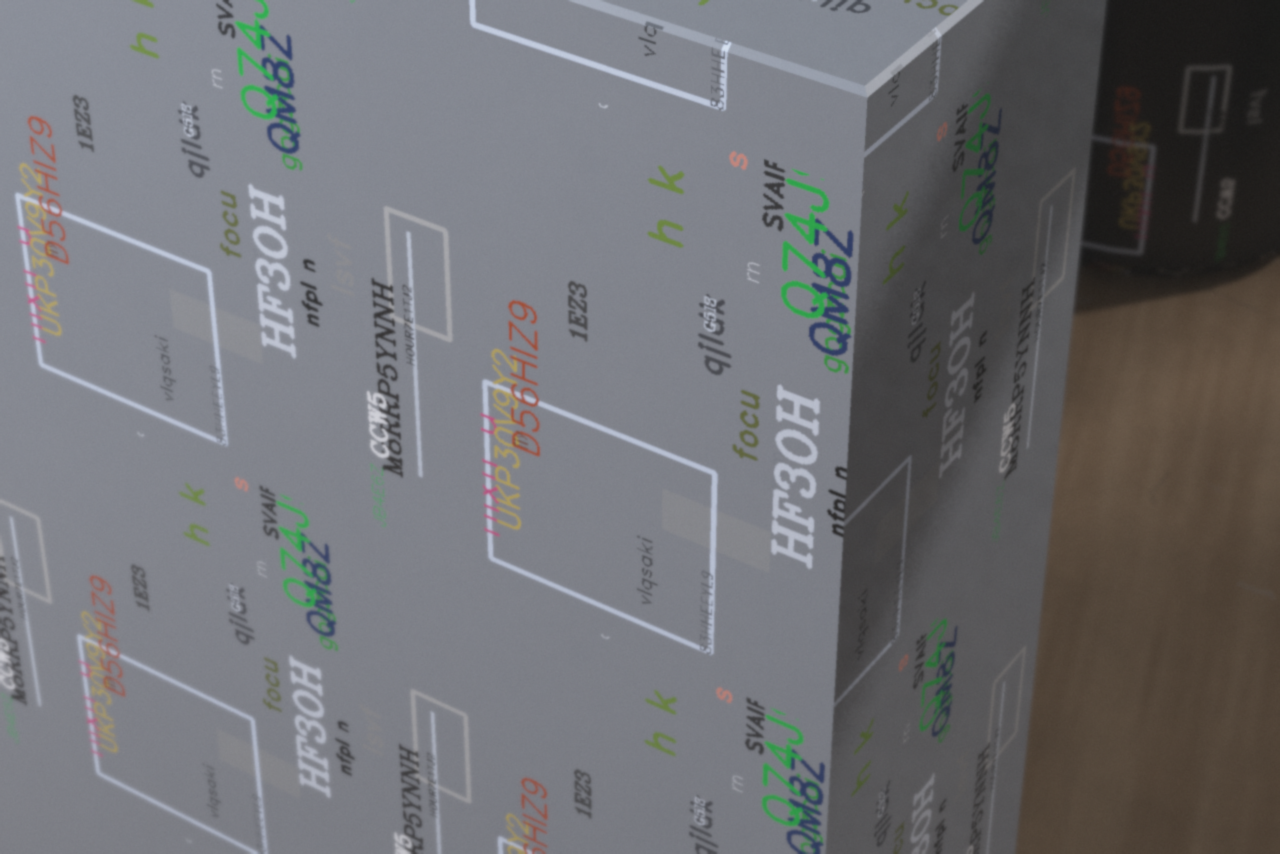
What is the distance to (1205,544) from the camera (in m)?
0.590

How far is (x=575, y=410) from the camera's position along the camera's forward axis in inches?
14.61

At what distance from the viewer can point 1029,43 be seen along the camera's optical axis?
0.353 meters

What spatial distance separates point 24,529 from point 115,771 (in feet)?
0.147

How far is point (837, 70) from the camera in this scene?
1.061ft

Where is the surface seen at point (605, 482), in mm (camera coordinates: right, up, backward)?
(-4, -7, -375)

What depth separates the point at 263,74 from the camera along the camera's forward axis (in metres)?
0.372

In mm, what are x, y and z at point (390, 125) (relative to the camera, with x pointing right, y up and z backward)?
(-30, 36, -364)

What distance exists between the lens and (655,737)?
394mm

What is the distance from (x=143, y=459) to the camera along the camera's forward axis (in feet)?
1.402

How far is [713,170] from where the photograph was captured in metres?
0.338

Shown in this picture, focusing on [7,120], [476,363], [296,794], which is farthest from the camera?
[296,794]

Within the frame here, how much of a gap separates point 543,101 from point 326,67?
33 millimetres

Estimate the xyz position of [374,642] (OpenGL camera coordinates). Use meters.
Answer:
(-0.037, -0.030, -0.418)

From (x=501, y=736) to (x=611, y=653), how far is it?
3.0 centimetres

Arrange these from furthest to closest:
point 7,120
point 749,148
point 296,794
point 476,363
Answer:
point 296,794
point 7,120
point 476,363
point 749,148

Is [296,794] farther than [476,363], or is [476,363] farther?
[296,794]

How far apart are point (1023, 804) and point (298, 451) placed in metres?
0.180

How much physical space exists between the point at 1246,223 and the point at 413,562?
0.305m

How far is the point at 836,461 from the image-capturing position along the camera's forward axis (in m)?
0.350

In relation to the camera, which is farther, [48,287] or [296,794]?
[296,794]

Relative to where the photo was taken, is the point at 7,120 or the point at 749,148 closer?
the point at 749,148

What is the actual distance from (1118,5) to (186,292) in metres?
0.282
